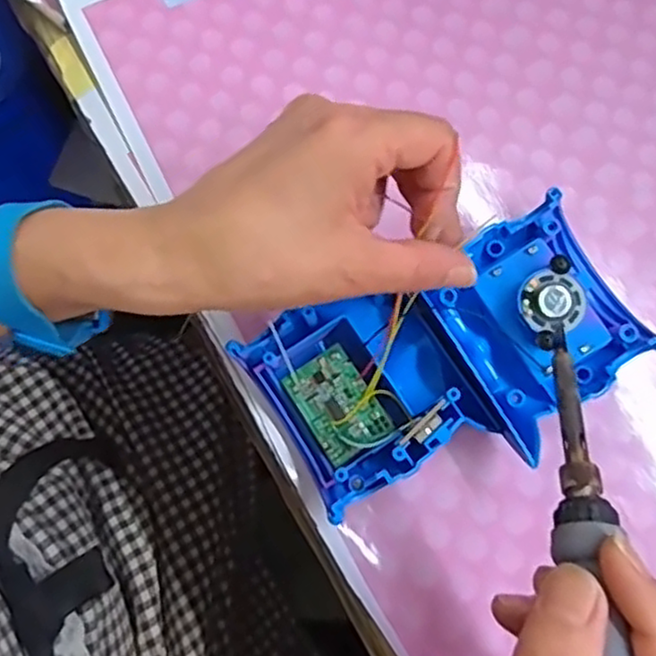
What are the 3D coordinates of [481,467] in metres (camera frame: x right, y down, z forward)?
(0.067, 0.060, 0.324)

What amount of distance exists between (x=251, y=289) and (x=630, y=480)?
0.642ft

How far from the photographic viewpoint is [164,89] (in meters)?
0.344

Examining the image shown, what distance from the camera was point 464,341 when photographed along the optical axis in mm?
322

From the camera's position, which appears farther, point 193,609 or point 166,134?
point 193,609

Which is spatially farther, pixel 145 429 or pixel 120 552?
pixel 145 429

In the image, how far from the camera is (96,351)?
546mm

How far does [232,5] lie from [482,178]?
15.9 cm

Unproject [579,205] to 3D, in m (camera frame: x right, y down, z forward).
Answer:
(0.124, -0.061, 0.349)

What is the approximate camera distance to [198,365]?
1.816 feet

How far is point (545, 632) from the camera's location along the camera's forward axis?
0.680 feet

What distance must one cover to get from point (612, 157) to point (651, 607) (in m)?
0.225

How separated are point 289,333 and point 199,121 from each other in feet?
0.397

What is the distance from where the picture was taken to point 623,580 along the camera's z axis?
0.690 ft

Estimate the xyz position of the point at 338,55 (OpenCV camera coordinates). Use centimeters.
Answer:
(0.6, -14.2, 35.3)

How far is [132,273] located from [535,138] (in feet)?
0.724

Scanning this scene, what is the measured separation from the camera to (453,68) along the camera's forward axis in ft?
1.171

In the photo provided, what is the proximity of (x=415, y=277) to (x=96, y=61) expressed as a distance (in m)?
0.208

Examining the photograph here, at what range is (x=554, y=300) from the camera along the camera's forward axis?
11.54 inches

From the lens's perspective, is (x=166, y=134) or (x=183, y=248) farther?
(x=166, y=134)

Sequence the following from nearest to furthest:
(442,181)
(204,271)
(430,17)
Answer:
(204,271)
(442,181)
(430,17)

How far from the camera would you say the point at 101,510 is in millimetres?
473

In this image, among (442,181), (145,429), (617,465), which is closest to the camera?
(442,181)
